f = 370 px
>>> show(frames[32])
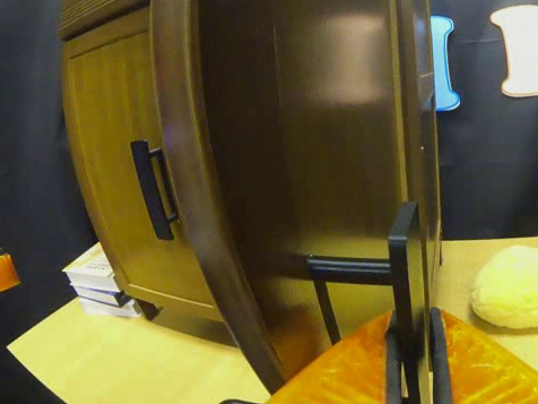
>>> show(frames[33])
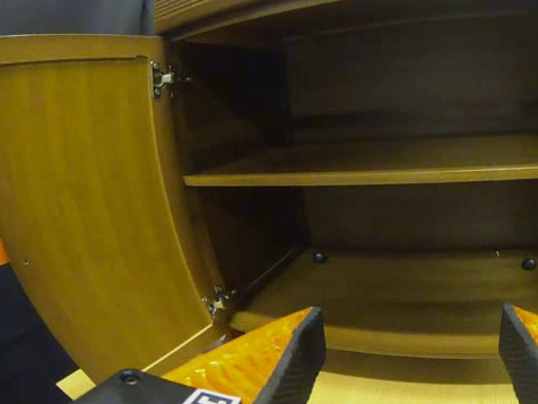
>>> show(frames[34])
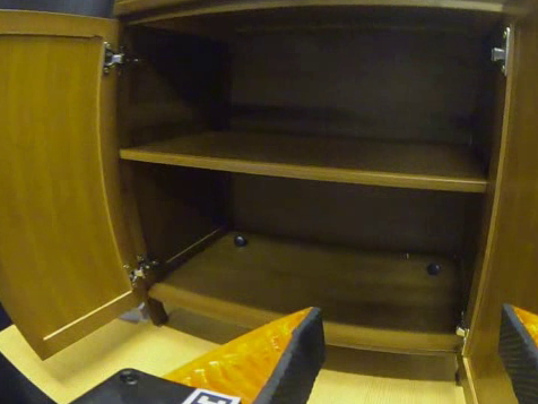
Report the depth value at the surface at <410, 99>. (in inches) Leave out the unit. 23.7
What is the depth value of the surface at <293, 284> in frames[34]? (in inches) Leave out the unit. 25.0
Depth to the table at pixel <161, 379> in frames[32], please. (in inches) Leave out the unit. 20.5
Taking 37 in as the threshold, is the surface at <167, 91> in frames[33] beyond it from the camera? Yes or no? No.
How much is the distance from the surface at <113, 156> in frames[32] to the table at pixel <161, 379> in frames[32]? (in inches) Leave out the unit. 15.4
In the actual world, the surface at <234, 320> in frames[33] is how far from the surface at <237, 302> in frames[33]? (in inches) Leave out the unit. 1.5
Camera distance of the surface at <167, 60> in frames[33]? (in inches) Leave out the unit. 17.1
